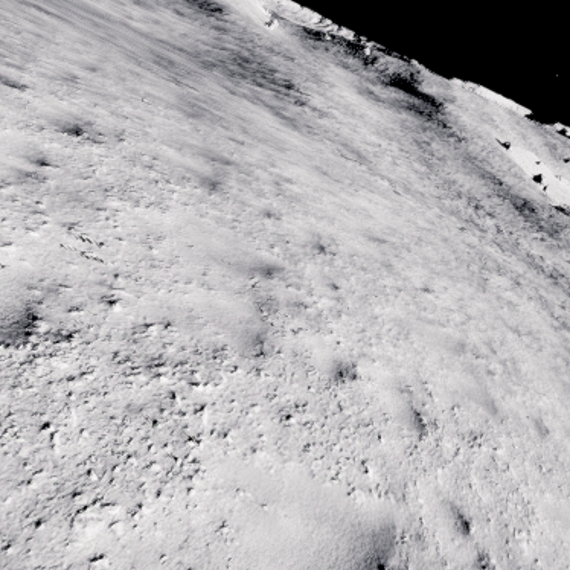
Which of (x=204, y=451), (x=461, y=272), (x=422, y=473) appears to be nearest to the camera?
(x=204, y=451)

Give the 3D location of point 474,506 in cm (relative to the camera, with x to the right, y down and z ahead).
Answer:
(198, 231, 477)

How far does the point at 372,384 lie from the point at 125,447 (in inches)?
127

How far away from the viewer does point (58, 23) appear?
12.8m

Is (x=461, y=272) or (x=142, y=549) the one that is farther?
(x=461, y=272)

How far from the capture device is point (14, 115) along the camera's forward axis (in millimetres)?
6394

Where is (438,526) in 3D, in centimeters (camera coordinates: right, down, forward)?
(141, 222, 424)

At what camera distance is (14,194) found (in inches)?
201

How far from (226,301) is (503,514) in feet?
12.6

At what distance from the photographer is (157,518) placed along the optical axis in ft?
9.93

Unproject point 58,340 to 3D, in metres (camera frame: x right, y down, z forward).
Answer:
(-1.67, 0.43, 3.86)

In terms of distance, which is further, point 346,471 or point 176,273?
point 176,273

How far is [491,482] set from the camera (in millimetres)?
5333

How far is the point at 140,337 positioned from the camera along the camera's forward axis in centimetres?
436

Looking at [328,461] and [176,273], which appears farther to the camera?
[176,273]

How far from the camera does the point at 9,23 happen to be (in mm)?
9965

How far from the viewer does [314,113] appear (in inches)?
1616

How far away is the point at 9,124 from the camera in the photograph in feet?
20.2

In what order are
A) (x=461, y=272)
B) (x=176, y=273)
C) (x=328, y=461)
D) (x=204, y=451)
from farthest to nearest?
(x=461, y=272)
(x=176, y=273)
(x=328, y=461)
(x=204, y=451)

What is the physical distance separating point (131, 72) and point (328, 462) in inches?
443

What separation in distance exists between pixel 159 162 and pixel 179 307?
3.71m

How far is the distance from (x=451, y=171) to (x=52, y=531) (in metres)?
71.4

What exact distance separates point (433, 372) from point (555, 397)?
407cm
